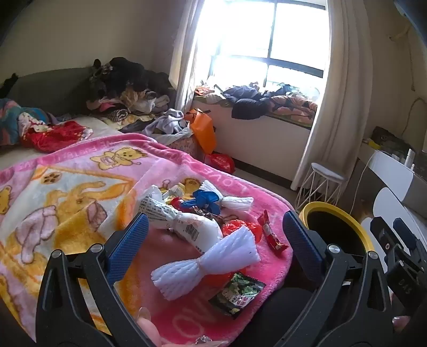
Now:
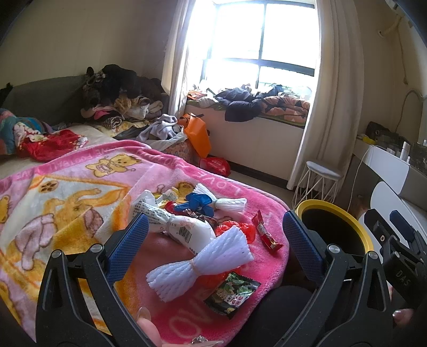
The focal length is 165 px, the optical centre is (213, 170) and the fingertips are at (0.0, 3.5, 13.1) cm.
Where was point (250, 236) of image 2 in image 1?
[256, 236]
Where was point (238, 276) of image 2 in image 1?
[244, 276]
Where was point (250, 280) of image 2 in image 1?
[255, 280]
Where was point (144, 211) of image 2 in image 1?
[151, 207]
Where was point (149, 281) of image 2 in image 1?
[154, 279]
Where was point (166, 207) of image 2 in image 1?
[172, 203]
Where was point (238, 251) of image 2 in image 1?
[246, 251]
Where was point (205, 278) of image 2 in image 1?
[211, 277]
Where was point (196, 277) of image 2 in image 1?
[201, 276]
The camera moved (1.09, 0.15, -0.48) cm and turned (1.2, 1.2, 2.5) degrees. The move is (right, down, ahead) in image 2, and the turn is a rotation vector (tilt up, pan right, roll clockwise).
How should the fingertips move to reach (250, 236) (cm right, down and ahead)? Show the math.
Match in image 1: (256, 236)
Lens distortion: small
Corrected for the turn = (256, 236) rotated by (-1.2, -1.2, -2.5) degrees = (256, 238)
Parallax in x = 256 - 250 = 6 px, too small to triangulate
Depth by eye ≈ 27.2 cm
Right of the camera ≈ 6.5 cm
Down from the camera ≈ 11.9 cm
From the fingertips = (right, down, depth) - fingertips = (6.5, 11.9, 27.2) - (0.0, 3.5, 13.1) = (6.5, 8.4, 14.1) cm
Between the fingers? no
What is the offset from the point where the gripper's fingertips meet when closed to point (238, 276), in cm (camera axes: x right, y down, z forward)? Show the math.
Match in image 1: (244, 276)
Lens distortion: too large to triangulate
Depth by eye ≈ 20.6 cm
Right of the camera ≈ 3.7 cm
Down from the camera ≈ 15.8 cm
From the fingertips = (right, down, depth) - fingertips = (3.7, 15.8, 20.6) - (0.0, 3.5, 13.1) = (3.7, 12.3, 7.5) cm
Between the fingers? no
